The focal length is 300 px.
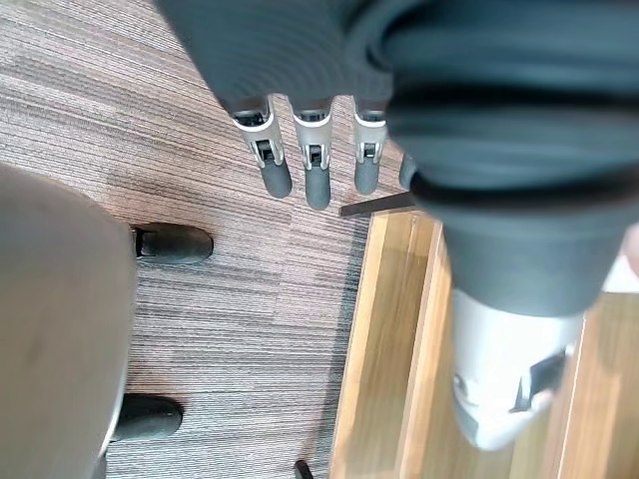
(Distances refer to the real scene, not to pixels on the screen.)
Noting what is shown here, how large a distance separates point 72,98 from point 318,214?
419mm

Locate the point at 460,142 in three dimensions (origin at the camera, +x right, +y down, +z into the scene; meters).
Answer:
(0.022, -0.018, 0.050)

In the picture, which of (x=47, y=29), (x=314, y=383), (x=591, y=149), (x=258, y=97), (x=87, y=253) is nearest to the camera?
(x=591, y=149)

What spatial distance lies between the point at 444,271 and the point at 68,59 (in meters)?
0.61

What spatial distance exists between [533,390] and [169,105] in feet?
1.91

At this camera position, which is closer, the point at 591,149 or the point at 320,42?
the point at 591,149

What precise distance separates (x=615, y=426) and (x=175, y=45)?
71.2cm

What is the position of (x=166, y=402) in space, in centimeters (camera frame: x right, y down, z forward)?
(-27.2, 26.0, 50.6)

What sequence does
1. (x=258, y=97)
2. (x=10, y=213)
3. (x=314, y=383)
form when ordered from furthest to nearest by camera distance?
(x=314, y=383) > (x=10, y=213) > (x=258, y=97)

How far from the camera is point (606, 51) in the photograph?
3.8 centimetres

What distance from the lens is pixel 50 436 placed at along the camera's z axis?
0.381 ft

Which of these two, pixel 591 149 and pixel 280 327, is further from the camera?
pixel 280 327

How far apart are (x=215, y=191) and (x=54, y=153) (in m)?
0.22

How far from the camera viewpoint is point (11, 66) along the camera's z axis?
15.95 inches

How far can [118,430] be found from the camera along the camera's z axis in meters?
0.46

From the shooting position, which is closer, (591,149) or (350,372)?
(591,149)

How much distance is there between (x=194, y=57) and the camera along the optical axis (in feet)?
0.24

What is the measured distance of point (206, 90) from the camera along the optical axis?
508 mm

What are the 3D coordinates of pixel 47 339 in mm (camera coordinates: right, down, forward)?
(-112, 37, 119)

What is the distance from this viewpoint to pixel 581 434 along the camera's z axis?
227 millimetres

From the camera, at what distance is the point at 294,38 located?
0.06m

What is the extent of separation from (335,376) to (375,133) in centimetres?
60.2

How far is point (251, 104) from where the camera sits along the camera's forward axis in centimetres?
9.8
